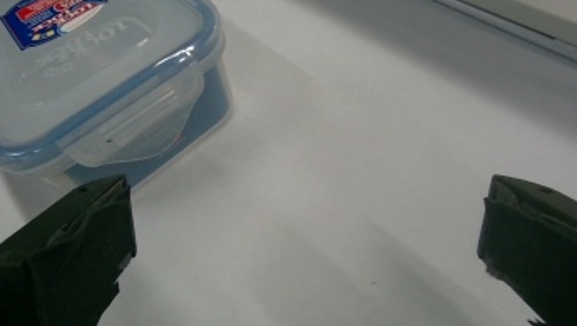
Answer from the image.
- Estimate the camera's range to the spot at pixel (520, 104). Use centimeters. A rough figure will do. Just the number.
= 16
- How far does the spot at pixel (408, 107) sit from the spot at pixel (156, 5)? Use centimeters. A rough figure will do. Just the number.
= 11
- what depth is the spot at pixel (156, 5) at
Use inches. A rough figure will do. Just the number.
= 5
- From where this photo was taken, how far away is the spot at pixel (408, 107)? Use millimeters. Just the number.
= 162
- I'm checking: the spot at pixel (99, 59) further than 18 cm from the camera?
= No
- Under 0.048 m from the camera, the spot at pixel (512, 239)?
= No
